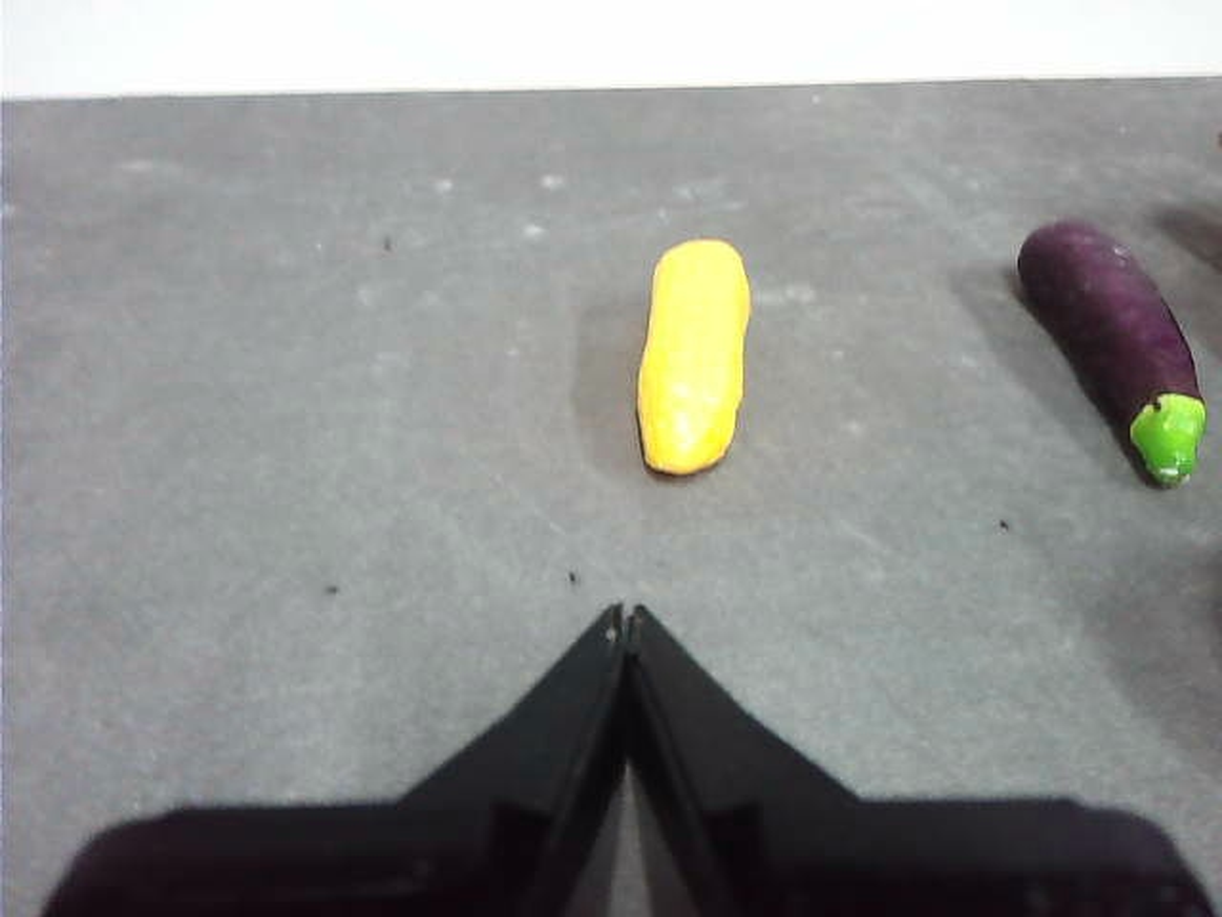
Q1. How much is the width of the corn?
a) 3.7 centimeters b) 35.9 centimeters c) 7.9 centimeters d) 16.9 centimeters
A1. a

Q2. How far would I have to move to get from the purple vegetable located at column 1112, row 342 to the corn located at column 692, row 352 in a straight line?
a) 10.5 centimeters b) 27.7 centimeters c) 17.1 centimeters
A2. c

